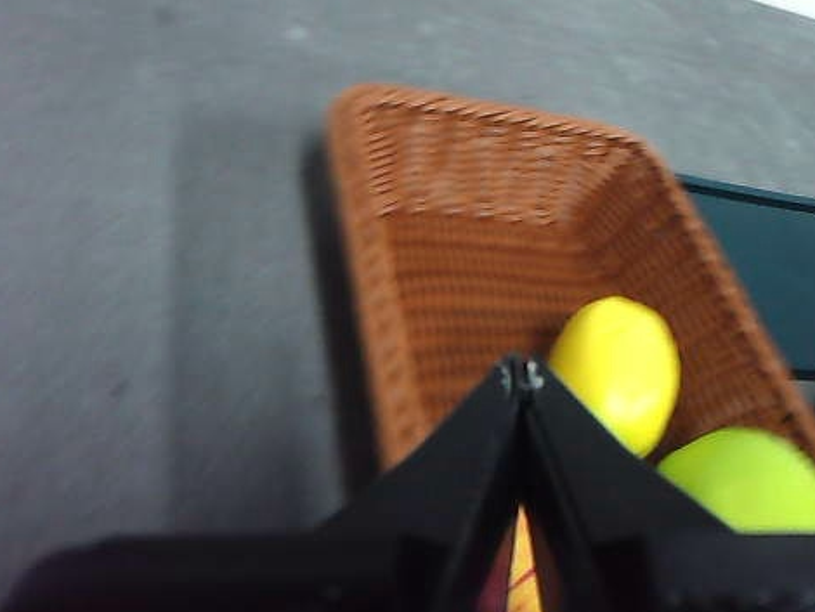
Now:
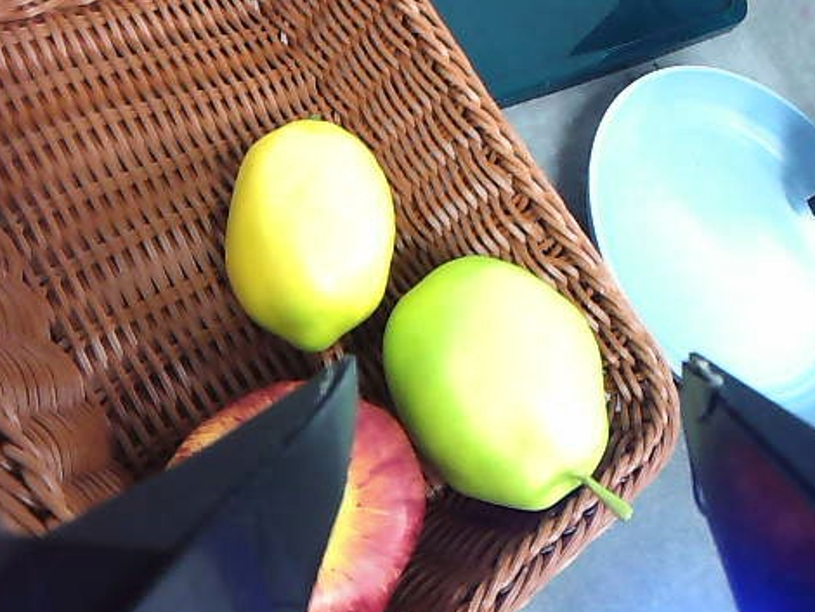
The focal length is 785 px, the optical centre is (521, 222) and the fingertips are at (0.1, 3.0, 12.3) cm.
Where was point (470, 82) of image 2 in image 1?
[748, 313]
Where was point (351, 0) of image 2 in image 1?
[661, 249]
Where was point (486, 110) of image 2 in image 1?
[758, 334]
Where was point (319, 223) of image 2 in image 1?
[626, 361]
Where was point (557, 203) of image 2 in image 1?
[812, 421]
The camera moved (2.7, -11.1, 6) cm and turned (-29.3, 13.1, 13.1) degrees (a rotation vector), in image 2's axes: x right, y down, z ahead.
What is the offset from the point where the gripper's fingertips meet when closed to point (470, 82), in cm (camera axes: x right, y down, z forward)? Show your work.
In image 1: (748, 313)
Lens distortion: small
With the camera's turn undone = (748, 313) rotated by (29.3, -13.1, -13.1) degrees = (538, -137)
Parallax in y = -137 - 82 = -219 px
Pixels from centre = -137 - 222 = -359 px
Depth = (focal length · move down - pixels from centre · move ahead) / parallax = (785 · (-11.1) - (-359) · 6) / (-219) = (-8713.5 - (-2154)) / (-219) = -6559.5 / (-219) = 30.0 cm
Right of the camera = (x - centre x) · depth / focal length = (470 - 521) · 30.0 / 785 = -1.9 cm
Down from the camera = (y - centre y) · depth / focal length = (82 - 222) · 30.0 / 785 = -5.4 cm
Offset = (right, down, depth) - fingertips = (-1.9, -5.4, 30.0) - (0.1, 3.0, 12.3) = (-2.0, -8.4, 17.7) cm
Between the fingers? no
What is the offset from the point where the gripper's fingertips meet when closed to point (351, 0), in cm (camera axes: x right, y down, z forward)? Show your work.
In image 1: (661, 249)
Lens distortion: small
With the camera's turn undone = (661, 249) rotated by (29.3, -13.1, -13.1) degrees = (436, -195)
Parallax in y = -195 - 0 = -195 px
Pixels from centre = -195 - 222 = -417 px
Depth = (focal length · move down - pixels from centre · move ahead) / parallax = (785 · (-11.1) - (-417) · 6) / (-195) = (-8713.5 - (-2502)) / (-195) = -6211.5 / (-195) = 31.9 cm
Right of the camera = (x - centre x) · depth / focal length = (351 - 521) · 31.9 / 785 = -6.9 cm
Down from the camera = (y - centre y) · depth / focal length = (0 - 222) · 31.9 / 785 = -9.0 cm
Offset = (right, down, depth) - fingertips = (-6.9, -9.0, 31.9) - (0.1, 3.0, 12.3) = (-7.0, -12.0, 19.6) cm
Between the fingers? no
